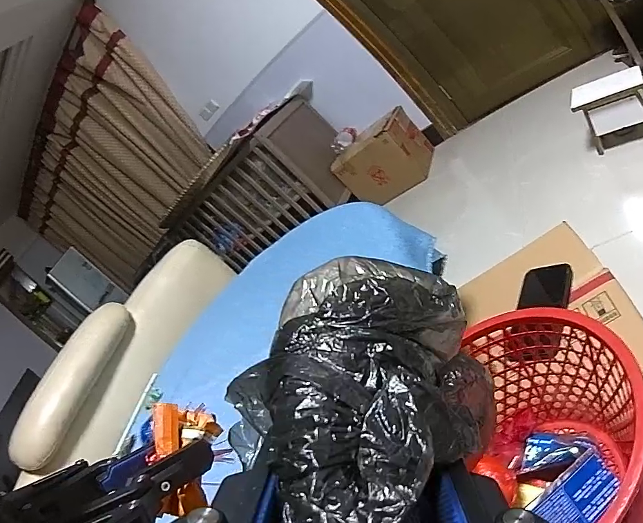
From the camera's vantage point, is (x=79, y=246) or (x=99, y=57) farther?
(x=79, y=246)

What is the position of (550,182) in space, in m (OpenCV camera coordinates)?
(0.830, -0.319, 1.387)

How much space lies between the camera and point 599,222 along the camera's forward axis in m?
1.06

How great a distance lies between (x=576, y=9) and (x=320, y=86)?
1636 millimetres

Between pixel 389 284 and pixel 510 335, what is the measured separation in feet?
0.86

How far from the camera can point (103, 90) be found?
2.90 metres

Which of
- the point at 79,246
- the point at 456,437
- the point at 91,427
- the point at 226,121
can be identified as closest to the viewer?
the point at 456,437

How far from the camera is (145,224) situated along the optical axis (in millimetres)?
3787

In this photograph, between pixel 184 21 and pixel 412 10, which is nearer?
pixel 412 10

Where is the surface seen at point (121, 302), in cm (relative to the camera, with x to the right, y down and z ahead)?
(-228.6, 39.6, 445.3)

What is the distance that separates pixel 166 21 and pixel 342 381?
10.421ft

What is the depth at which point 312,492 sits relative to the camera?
8.7 cm

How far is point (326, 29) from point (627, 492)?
2649 mm

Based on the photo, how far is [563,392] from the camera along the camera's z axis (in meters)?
0.33

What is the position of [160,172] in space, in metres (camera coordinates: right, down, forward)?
(-1.343, -0.775, 3.341)

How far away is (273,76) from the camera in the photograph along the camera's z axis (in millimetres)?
2616

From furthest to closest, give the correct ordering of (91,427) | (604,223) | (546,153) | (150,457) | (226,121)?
1. (226,121)
2. (546,153)
3. (604,223)
4. (91,427)
5. (150,457)

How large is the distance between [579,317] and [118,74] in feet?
11.07

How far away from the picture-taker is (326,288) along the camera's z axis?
127 millimetres

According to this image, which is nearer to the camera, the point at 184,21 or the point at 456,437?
the point at 456,437

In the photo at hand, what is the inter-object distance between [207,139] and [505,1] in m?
2.26

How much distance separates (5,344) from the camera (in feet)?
11.91

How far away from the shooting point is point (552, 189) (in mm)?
1353
